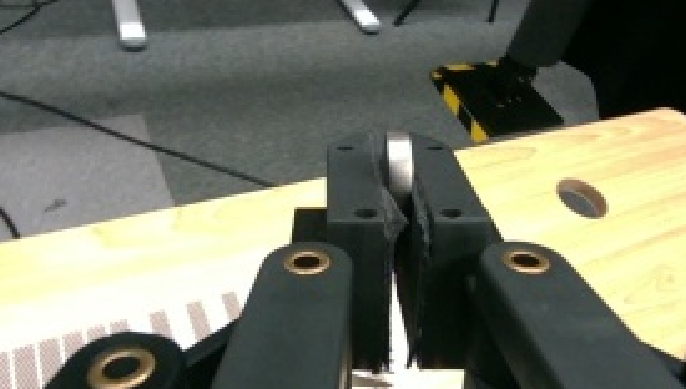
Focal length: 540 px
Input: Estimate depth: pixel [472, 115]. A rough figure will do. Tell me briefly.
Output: 1.6 m or so.
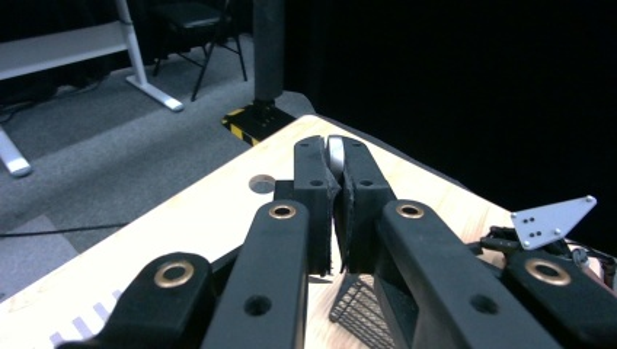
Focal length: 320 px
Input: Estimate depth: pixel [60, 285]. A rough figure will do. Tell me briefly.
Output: 0.4 m or so.
